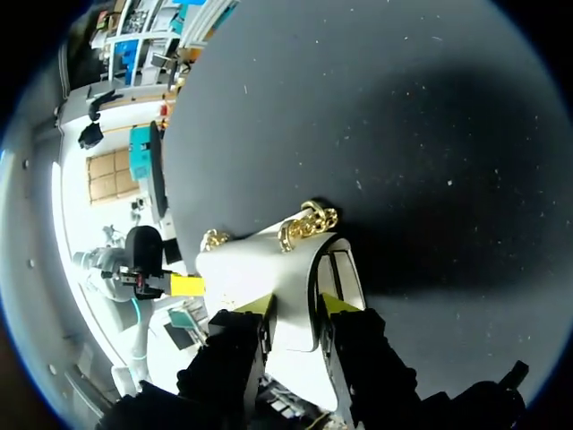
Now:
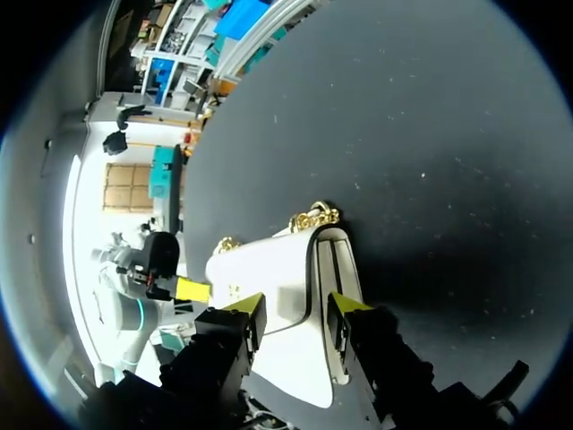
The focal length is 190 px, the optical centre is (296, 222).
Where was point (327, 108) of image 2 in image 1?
[312, 72]
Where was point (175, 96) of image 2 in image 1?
[144, 72]
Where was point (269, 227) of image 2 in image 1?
[255, 222]
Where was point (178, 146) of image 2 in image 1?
[154, 122]
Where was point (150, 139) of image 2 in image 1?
[126, 121]
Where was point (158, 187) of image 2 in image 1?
[140, 169]
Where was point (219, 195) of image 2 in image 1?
[197, 178]
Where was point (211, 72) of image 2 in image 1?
[179, 41]
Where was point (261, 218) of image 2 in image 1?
[244, 209]
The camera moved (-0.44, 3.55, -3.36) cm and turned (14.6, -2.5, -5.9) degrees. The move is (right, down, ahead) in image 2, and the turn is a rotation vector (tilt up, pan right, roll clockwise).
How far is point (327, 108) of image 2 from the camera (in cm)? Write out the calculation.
Match in image 1: (312, 72)
Lens distortion: too large to triangulate
Estimated depth ≈ 15.4 cm
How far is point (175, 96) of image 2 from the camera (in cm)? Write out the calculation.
Match in image 1: (144, 72)
Lens distortion: too large to triangulate
Estimated depth ≈ 207.9 cm
